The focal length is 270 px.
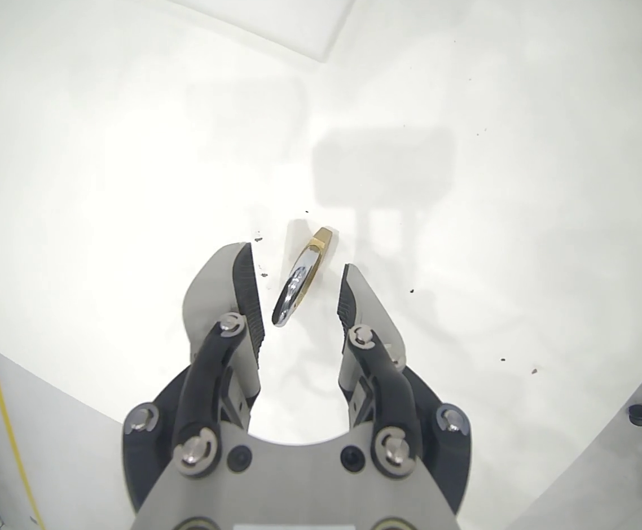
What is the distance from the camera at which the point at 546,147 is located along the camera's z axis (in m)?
0.135

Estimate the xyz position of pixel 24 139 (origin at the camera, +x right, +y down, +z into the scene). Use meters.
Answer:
(-0.216, -0.093, 0.169)

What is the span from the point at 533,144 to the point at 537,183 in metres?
0.019

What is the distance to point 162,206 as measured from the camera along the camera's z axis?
0.170m

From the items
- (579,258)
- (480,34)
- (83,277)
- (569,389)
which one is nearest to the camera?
(480,34)

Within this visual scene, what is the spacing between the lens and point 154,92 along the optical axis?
0.150 meters

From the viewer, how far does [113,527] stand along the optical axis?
1.834m

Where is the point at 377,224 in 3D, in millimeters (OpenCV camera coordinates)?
(32, -23, 156)

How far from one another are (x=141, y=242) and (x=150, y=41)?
122 mm

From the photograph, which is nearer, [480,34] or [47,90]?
[480,34]

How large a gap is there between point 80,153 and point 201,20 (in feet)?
0.385

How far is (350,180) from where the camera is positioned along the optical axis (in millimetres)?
151

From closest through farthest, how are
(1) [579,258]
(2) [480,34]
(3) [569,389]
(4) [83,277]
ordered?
1. (2) [480,34]
2. (1) [579,258]
3. (3) [569,389]
4. (4) [83,277]

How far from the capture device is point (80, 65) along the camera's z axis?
150mm

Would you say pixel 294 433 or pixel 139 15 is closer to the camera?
pixel 139 15

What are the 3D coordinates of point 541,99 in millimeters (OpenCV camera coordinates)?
(106, -79, 129)

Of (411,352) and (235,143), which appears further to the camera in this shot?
(411,352)

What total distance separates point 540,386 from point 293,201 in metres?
0.197

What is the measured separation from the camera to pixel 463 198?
0.482 feet

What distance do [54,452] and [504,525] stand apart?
2.774 m

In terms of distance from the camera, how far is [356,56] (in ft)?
0.437

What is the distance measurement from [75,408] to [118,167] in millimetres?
2027

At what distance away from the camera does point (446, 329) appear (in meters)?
0.170
